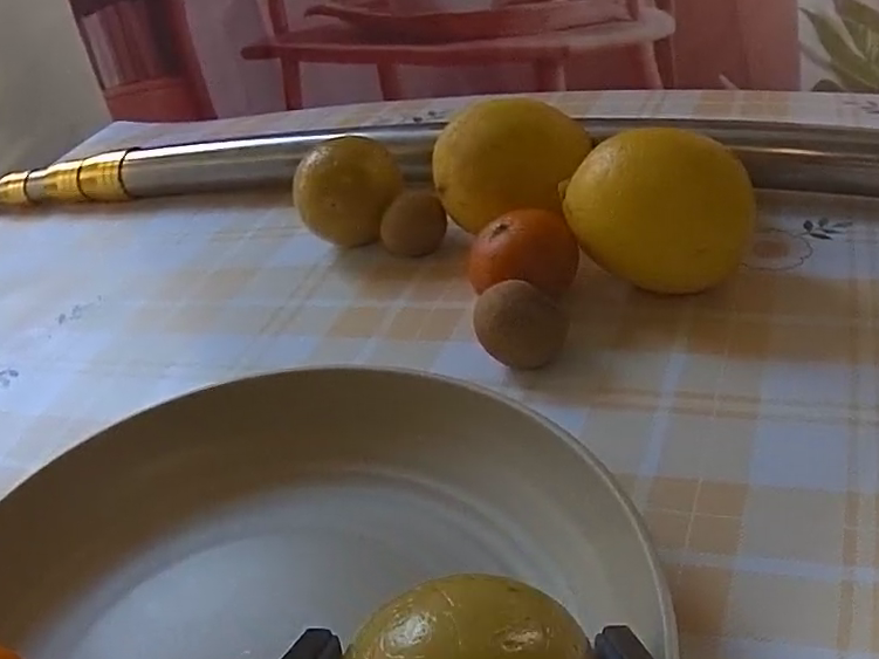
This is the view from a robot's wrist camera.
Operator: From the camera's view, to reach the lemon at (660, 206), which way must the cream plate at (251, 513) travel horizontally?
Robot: right
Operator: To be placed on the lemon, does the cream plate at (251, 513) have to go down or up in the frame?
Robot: up
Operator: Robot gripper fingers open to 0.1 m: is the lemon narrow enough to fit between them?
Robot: Yes
